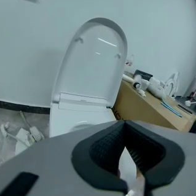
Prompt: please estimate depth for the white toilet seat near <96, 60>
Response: 52.6 centimeters

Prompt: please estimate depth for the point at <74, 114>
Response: 52.9 centimeters

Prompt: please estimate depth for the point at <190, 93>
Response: 255.1 centimeters

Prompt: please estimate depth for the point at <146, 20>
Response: 62.5 centimeters

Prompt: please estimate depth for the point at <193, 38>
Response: 98.8 centimeters

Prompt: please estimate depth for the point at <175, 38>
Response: 86.6 centimeters

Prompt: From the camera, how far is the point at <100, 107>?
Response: 63.9 centimeters

